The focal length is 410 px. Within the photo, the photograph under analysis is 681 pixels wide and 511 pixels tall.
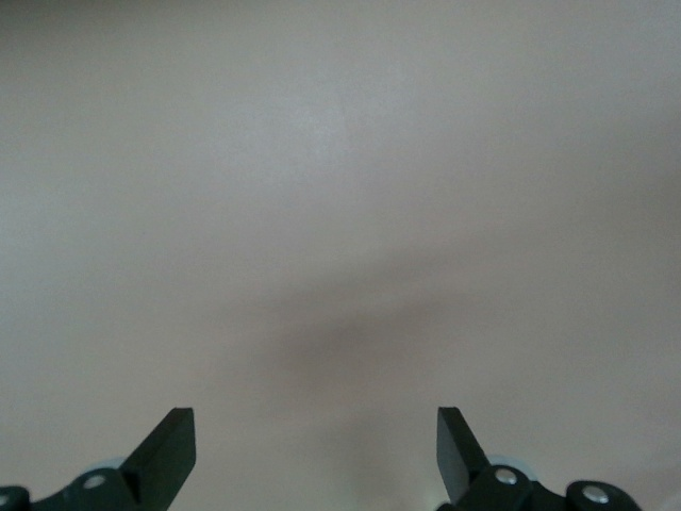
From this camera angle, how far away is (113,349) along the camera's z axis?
0.624m

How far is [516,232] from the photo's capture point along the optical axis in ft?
1.967

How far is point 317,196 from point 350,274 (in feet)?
0.405

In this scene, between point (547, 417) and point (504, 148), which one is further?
point (547, 417)

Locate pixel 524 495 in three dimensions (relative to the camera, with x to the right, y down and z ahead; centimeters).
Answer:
(4.3, 5.6, 9.7)

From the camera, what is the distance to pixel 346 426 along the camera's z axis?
0.654 meters

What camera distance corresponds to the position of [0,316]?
1.991 feet

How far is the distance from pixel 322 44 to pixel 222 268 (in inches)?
13.44

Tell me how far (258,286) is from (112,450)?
0.359 m

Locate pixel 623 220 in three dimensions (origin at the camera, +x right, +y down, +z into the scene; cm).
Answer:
(40.8, -5.7, 59.7)

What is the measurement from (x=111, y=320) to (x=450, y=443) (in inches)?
24.20

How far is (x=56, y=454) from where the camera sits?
646 mm

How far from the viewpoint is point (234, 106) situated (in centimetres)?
56.2

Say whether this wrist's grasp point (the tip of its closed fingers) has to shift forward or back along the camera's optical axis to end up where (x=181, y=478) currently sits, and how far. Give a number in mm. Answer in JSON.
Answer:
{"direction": "back", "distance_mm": 23}

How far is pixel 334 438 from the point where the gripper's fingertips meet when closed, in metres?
0.540

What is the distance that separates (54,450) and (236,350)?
33.5 centimetres

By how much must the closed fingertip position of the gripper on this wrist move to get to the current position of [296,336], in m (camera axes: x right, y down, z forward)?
(-0.061, 0.053, 0.455)

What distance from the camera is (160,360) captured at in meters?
0.628

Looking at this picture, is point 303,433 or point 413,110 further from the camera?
point 303,433

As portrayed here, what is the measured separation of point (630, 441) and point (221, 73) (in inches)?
32.73

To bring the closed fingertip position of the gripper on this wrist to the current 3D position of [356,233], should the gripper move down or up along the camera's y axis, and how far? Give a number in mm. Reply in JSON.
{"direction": "up", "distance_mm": 101}

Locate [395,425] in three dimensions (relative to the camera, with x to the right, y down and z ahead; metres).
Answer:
(0.082, 0.262, 0.654)

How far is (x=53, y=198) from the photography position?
1.905ft

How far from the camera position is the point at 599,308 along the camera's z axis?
24.48 inches

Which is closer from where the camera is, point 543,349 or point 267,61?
point 267,61
